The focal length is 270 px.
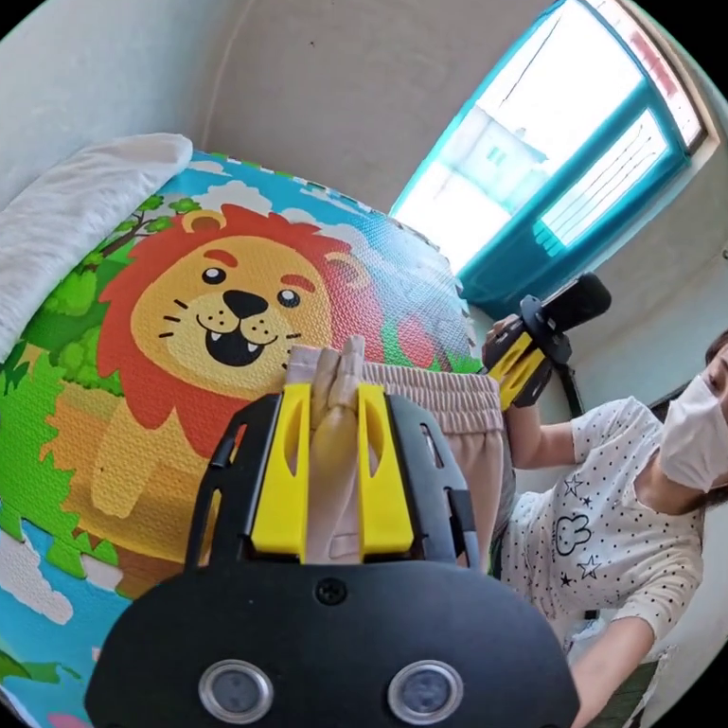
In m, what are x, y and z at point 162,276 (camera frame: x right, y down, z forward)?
(-0.210, -0.096, 0.222)

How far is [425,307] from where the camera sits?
15.31 inches

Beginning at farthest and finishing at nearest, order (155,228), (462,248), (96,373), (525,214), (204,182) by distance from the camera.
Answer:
(462,248)
(525,214)
(204,182)
(155,228)
(96,373)

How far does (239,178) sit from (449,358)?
1.463ft

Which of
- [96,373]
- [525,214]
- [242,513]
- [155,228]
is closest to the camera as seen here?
[242,513]

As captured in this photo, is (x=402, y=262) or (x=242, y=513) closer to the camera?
(x=242, y=513)

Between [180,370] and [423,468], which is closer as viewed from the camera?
[423,468]

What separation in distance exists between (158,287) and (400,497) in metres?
0.29

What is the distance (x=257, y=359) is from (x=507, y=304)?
210.4cm

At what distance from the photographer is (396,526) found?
6.2 cm

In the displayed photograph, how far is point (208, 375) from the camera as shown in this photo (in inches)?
8.02

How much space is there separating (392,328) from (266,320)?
0.15 meters

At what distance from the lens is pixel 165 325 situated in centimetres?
20.3

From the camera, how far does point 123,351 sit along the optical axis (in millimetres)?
173

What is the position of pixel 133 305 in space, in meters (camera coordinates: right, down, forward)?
(-0.223, -0.062, 0.194)

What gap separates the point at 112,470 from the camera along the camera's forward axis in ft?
0.43

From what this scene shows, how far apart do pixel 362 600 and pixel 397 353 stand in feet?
0.92

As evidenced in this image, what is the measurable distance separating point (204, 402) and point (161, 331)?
3.27 inches

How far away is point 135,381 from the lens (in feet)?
0.56

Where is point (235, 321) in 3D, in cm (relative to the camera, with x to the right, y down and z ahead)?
(-12.5, -4.3, 23.9)

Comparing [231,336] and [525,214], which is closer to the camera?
[231,336]

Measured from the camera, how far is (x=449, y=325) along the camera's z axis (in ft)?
1.30

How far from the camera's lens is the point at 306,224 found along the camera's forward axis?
360 millimetres
